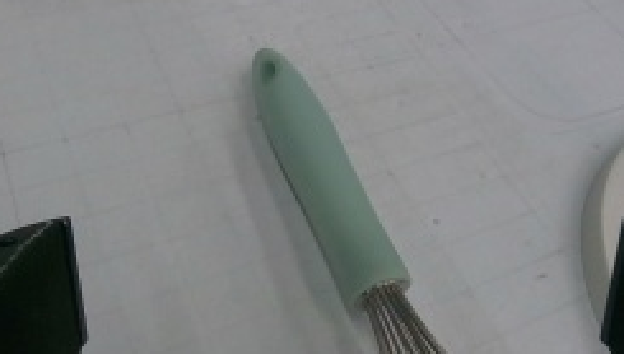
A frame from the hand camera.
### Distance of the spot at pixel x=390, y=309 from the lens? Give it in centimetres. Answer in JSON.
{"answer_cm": 17.6}

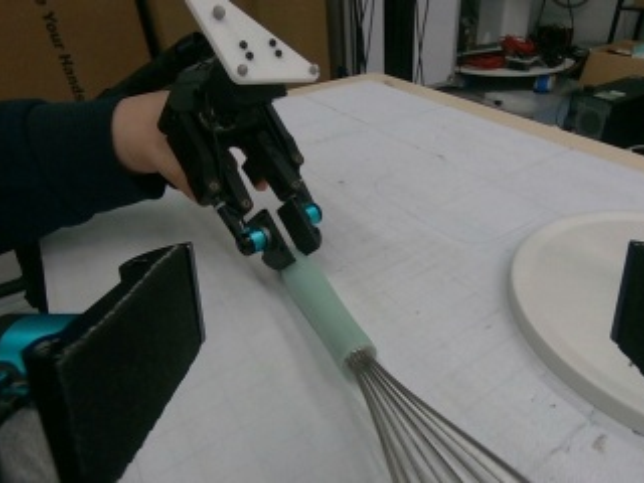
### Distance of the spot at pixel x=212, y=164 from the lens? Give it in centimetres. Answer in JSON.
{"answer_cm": 27.6}

